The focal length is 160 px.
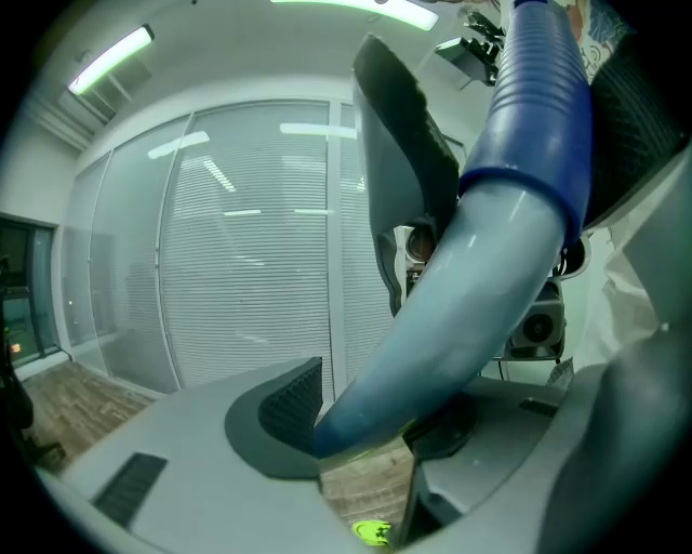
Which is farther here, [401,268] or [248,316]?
[401,268]

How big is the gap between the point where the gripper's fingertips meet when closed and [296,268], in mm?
922

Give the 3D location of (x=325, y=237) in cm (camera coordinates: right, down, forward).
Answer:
(-15.7, -24.4, 99.9)

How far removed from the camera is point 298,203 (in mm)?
958

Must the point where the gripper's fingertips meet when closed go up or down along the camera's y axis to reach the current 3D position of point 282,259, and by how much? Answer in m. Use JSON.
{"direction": "up", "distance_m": 0.158}

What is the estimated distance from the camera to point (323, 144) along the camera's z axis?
38.31 inches

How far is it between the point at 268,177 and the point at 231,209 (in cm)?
31.1

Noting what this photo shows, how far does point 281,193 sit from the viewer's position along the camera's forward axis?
36.60 inches

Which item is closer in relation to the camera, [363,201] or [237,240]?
[237,240]

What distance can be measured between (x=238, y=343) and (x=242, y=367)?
17.1cm

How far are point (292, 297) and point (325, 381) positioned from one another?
63.3cm

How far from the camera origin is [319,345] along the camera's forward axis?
99.8 centimetres

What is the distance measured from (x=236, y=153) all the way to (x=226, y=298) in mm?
996

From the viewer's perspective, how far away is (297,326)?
0.965 m

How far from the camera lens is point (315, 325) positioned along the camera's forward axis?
99.0 cm

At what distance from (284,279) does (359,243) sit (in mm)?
520

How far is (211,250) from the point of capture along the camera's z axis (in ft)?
2.739

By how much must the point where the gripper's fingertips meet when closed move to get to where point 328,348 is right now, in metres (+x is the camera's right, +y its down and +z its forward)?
(-0.158, 0.422, 0.903)

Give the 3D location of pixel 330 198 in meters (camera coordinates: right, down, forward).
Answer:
(-0.134, -0.503, 0.990)

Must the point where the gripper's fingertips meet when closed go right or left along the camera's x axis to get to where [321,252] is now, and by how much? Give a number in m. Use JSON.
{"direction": "left", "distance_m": 0.190}

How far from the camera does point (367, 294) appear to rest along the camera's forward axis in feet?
3.493

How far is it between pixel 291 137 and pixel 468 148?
1768 millimetres

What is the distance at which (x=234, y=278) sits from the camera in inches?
34.34

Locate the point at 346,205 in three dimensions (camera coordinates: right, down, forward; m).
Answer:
(-0.030, -0.469, 1.020)
